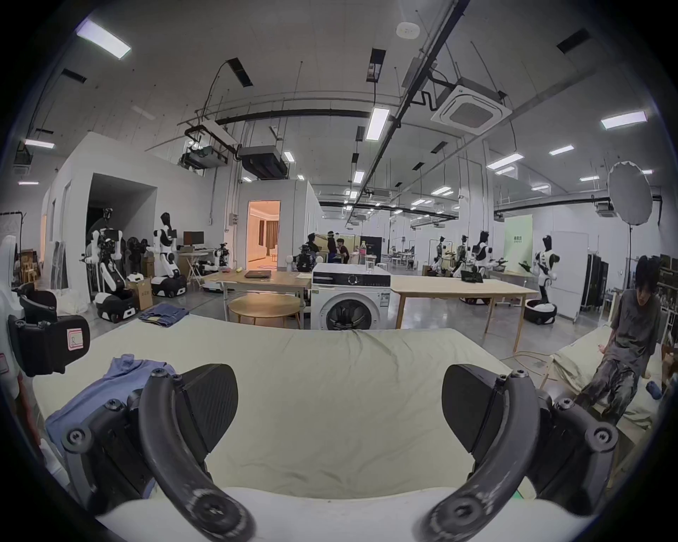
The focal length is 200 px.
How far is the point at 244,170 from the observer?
5871 millimetres

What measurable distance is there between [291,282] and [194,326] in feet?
2.696

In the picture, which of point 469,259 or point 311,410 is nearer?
point 311,410

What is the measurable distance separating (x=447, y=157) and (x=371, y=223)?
3811 millimetres

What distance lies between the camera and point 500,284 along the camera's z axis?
1.870 m

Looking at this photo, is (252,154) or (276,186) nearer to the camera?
(252,154)

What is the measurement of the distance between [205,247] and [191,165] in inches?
103.49

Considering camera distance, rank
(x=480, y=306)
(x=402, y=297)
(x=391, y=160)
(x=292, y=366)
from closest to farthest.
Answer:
(x=292, y=366), (x=402, y=297), (x=480, y=306), (x=391, y=160)

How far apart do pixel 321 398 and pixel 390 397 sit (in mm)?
222

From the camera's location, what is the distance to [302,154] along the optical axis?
7387 millimetres

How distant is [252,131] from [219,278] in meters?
6.224

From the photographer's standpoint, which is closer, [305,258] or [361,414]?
[361,414]

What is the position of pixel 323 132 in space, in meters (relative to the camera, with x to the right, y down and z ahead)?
(-0.555, -5.017, 6.156)

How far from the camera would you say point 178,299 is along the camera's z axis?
111.14 inches

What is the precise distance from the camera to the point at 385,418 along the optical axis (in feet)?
1.518

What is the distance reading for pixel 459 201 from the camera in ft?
19.398

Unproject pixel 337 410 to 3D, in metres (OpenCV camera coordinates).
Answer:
(-0.004, 0.406, 0.496)

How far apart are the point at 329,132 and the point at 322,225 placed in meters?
3.610

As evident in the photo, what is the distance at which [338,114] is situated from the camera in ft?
10.400

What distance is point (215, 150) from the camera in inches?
166.45

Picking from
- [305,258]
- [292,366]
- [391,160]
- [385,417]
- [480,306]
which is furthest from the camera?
[391,160]

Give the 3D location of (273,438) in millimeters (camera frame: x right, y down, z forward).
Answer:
(-163, 416, 367)

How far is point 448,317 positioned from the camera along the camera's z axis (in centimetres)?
307.8
